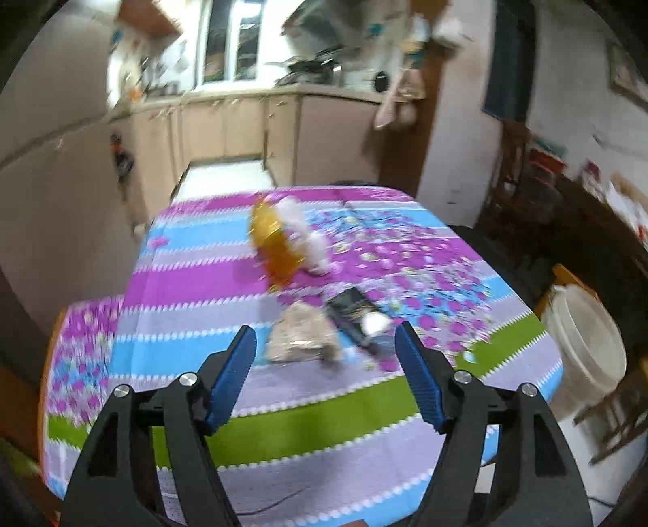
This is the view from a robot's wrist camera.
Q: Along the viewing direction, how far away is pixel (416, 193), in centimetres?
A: That's 119 cm.
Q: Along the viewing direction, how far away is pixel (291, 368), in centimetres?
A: That's 21 cm.
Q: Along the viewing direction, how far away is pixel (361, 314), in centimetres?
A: That's 25 cm.
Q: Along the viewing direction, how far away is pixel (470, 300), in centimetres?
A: That's 31 cm.
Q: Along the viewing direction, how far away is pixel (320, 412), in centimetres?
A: That's 18 cm.
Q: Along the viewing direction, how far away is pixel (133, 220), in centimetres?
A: That's 101 cm.
